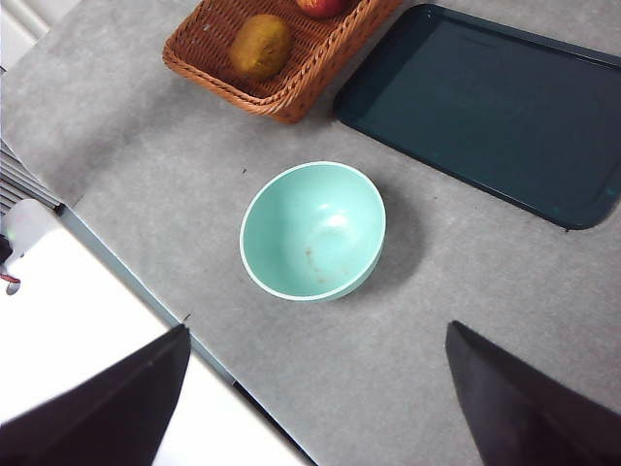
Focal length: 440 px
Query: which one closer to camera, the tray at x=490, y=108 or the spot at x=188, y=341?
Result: the spot at x=188, y=341
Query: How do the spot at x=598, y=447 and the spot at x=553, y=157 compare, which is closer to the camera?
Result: the spot at x=598, y=447
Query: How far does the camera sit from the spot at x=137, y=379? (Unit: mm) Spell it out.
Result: ninety-two millimetres
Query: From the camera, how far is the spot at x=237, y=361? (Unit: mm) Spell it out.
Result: three hundred seventy-three millimetres
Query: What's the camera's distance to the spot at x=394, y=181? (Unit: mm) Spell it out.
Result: four hundred millimetres
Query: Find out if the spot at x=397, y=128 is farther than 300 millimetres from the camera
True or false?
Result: true
